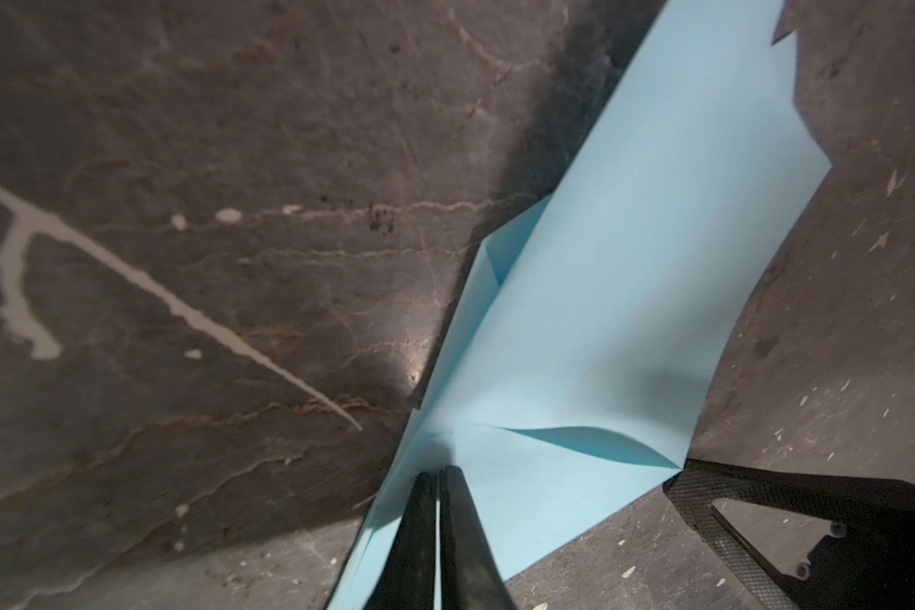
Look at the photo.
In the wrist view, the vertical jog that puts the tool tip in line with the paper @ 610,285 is 4.8 cm up.
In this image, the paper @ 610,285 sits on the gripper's right.
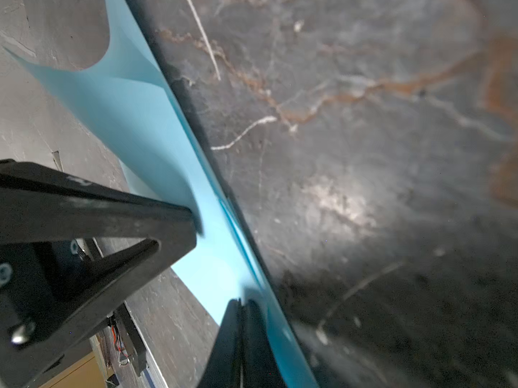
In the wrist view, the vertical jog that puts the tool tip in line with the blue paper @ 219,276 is 0.3 cm up.
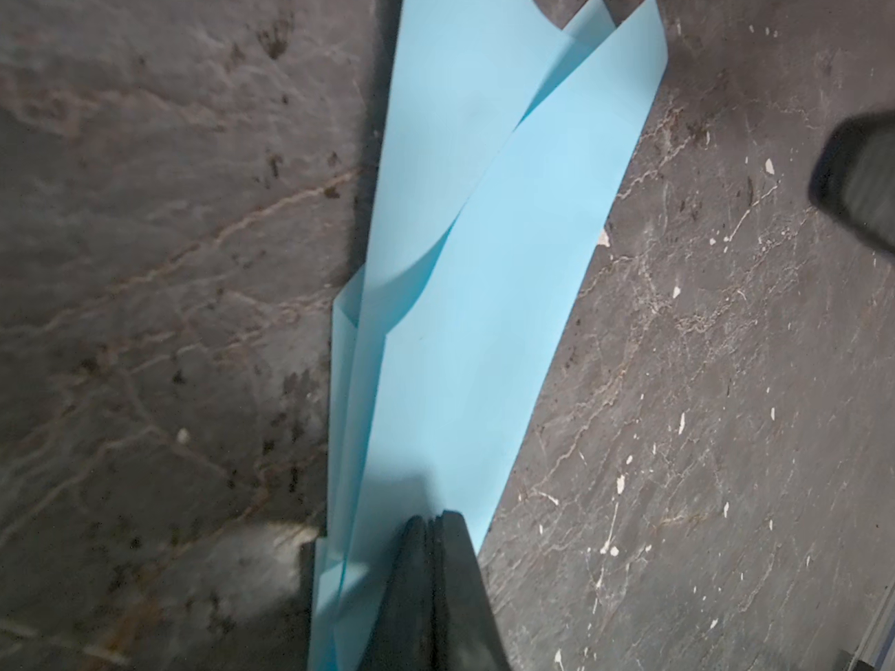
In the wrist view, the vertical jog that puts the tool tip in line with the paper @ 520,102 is 7.5 cm up.
